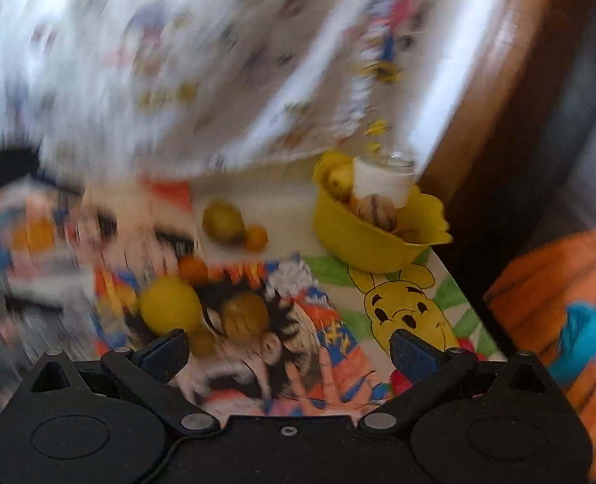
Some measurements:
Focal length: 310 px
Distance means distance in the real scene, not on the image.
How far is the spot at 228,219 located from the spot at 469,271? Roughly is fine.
About 23 inches

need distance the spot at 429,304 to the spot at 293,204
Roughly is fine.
About 10 inches

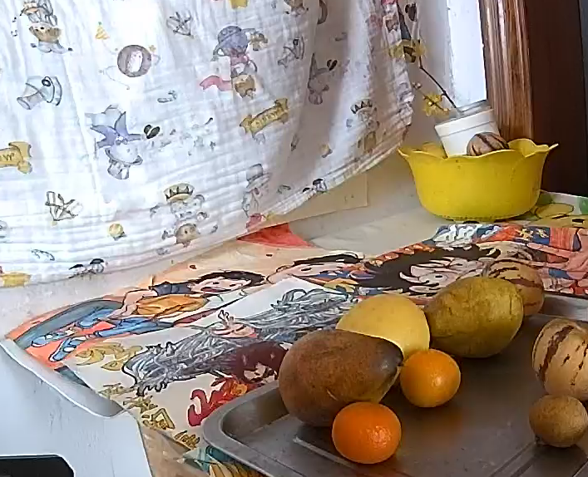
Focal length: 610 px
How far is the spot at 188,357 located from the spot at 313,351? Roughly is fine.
About 6 inches

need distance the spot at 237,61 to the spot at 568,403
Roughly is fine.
About 21 inches

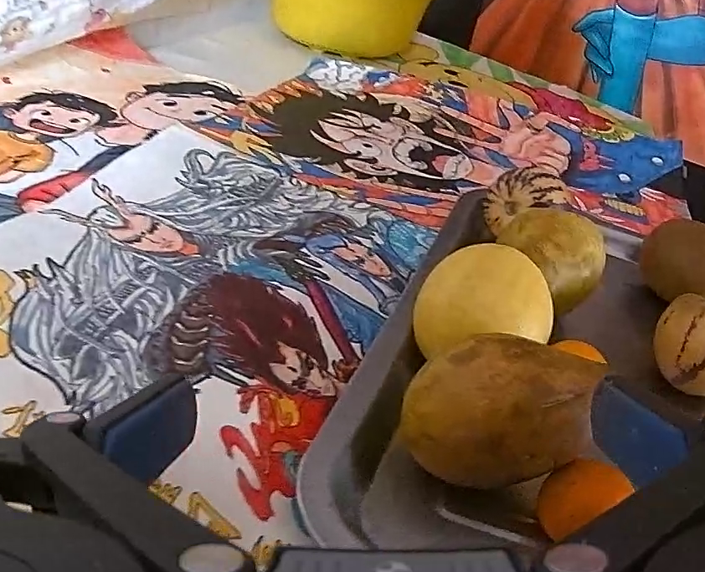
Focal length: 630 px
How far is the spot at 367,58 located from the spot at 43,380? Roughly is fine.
About 23 inches

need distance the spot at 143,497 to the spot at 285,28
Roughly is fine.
About 25 inches

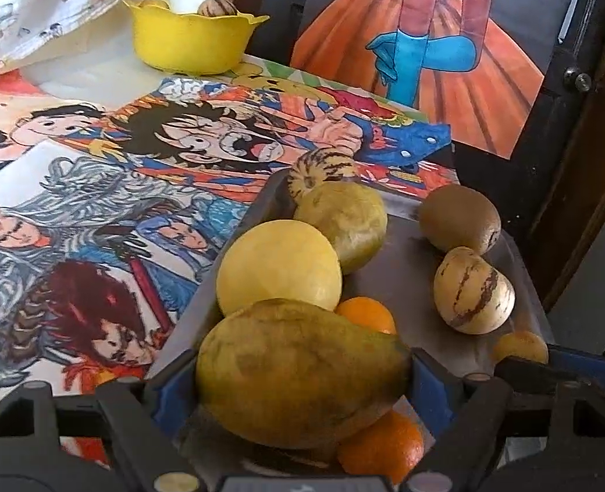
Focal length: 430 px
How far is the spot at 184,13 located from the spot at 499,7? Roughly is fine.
About 28 inches

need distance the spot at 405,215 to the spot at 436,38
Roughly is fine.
About 28 inches

